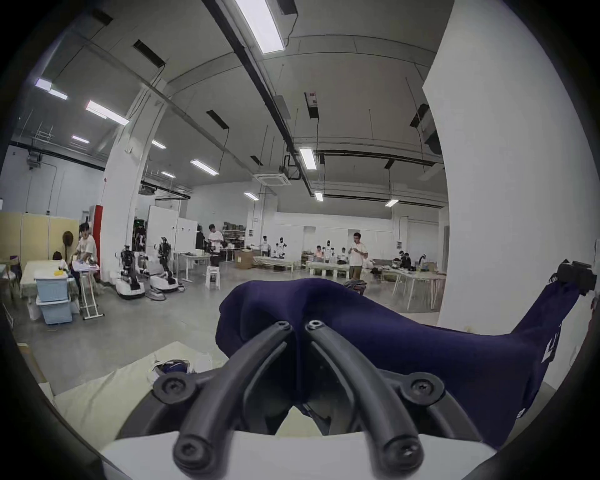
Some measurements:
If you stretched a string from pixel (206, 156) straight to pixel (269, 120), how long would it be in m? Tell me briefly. Estimated: 4.09 metres.
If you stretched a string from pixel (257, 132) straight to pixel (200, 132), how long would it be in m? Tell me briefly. Estimated: 2.58 metres.
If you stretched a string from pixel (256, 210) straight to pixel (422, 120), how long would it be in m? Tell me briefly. Estimated: 8.16 metres.
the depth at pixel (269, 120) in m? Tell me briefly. Depth: 5.20 metres.
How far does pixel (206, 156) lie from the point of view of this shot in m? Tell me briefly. Depth: 7.26 metres.
